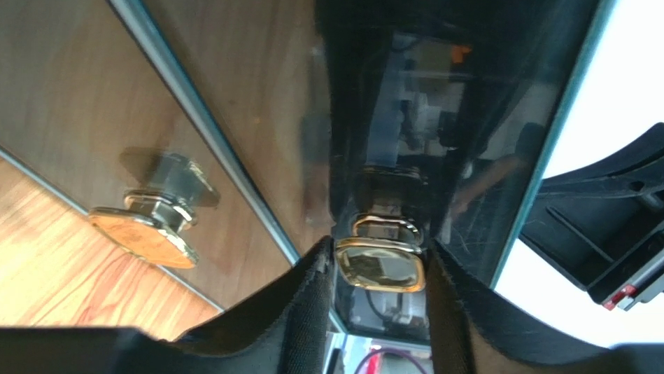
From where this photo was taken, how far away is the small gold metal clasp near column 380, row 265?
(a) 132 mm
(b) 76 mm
a
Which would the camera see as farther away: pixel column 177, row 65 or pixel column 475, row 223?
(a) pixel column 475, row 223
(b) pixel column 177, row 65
a
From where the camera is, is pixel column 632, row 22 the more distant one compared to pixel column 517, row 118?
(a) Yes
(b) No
a
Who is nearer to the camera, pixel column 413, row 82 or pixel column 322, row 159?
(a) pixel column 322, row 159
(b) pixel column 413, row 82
b
